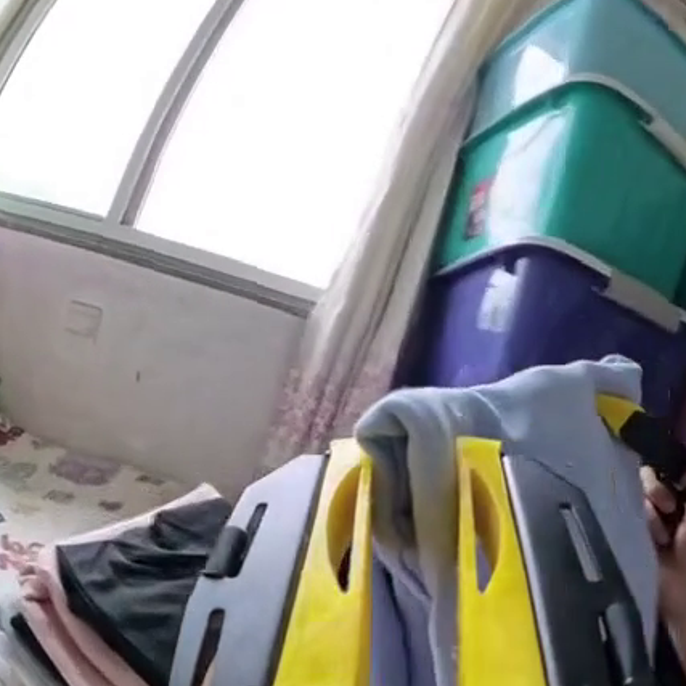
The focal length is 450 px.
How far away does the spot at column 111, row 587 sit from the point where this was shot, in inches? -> 14.4 in
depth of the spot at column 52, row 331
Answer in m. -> 1.100 m
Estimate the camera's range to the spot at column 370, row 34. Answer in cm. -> 136.0 cm
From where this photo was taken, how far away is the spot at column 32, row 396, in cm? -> 109.6 cm
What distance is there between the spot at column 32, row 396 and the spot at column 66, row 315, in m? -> 0.239 m
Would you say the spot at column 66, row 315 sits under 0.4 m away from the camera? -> no
